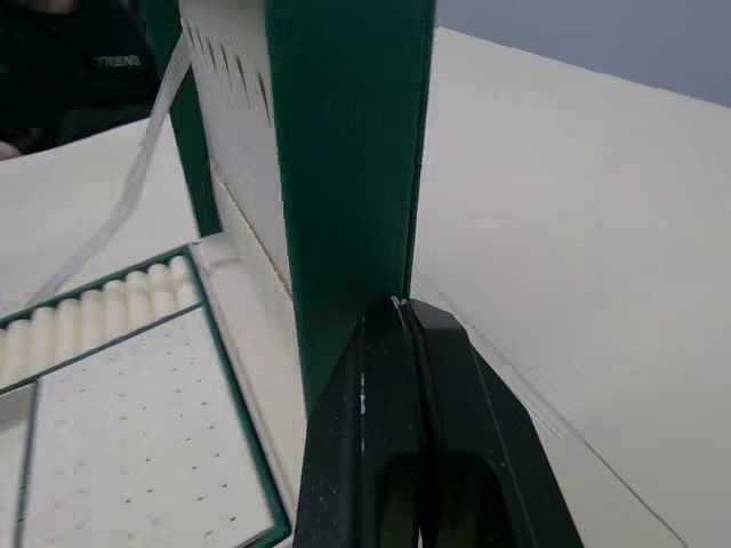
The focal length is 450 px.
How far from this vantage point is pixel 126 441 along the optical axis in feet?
0.650

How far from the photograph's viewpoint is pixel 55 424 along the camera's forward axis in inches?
8.32

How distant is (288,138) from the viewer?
0.069 metres

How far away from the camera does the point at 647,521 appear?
0.193 meters

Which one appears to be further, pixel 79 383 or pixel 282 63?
pixel 79 383

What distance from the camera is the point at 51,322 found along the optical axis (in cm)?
27.2

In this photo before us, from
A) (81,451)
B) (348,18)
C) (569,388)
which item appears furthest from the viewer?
(569,388)

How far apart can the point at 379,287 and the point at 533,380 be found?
0.636 ft

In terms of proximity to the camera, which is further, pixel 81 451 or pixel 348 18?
pixel 81 451

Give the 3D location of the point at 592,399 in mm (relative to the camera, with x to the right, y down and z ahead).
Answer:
(121, 68, 237)

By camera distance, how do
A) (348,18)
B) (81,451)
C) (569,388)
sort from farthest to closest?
(569,388), (81,451), (348,18)

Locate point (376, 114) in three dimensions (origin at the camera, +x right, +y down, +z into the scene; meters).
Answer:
(0.002, -0.025, 0.071)

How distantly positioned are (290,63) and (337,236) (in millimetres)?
29

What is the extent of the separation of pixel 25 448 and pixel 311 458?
21.3 cm

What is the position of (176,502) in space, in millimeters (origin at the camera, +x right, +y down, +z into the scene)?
(-74, 91, 174)

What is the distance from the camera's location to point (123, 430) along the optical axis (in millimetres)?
203

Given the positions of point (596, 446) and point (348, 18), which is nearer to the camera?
point (348, 18)

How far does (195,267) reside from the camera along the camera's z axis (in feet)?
0.935

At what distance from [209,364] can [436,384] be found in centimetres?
18.4

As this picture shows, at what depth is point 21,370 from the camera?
0.243m

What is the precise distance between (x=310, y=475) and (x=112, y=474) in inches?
6.70

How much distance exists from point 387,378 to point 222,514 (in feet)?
0.460

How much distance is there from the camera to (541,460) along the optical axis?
0.061 metres
